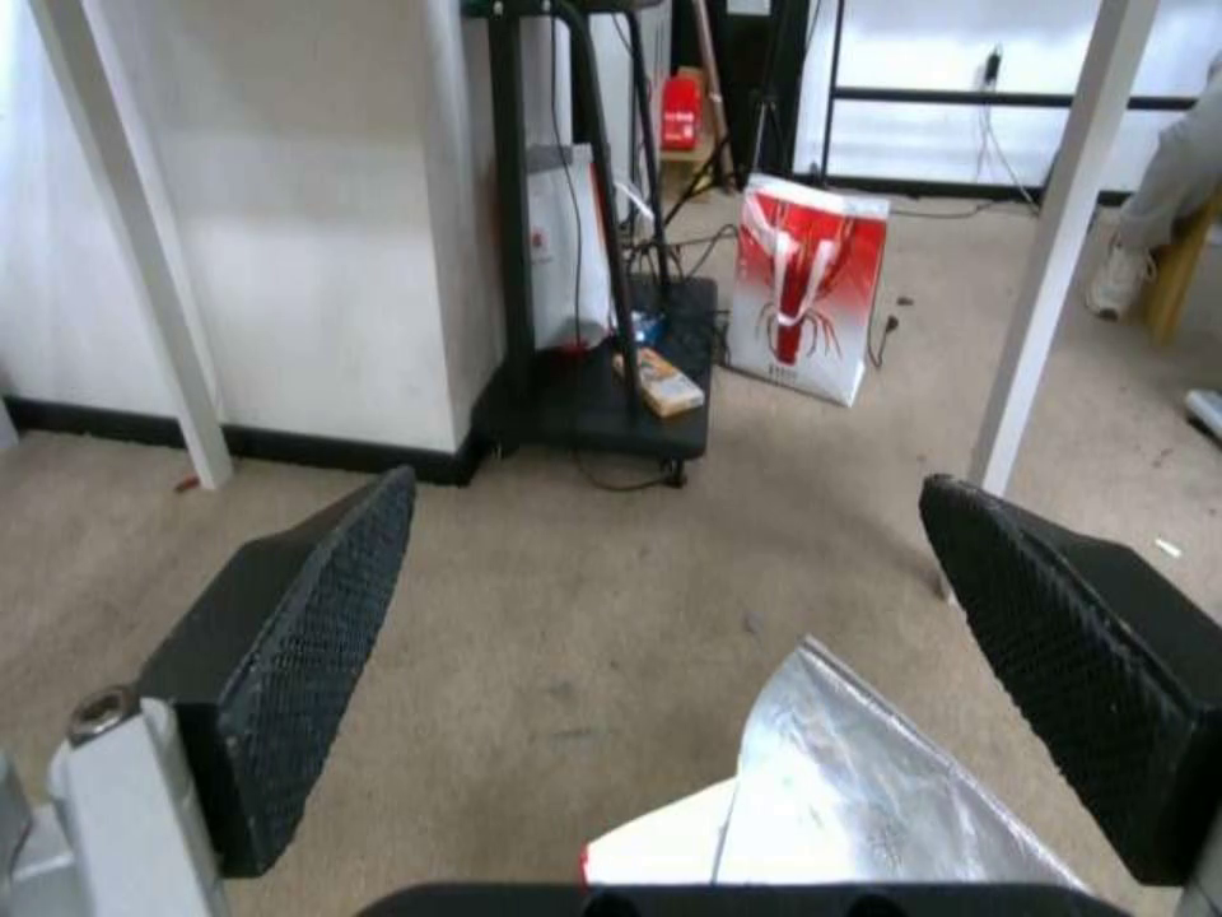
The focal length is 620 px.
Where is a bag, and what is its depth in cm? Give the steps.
Position in the image: (808, 240)
Opposite edges: (737, 279), (873, 301)
Size in the image = √((873 − 737)² + (301 − 279)²) = 138 px
Real size ≈ 26.9 cm
Depth = focal length × real size ÷ size in the image = 620 × 26.9 ÷ 138 = 120.9 cm
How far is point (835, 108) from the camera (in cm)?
249.7
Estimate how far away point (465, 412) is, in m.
1.067
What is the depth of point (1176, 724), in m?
0.070
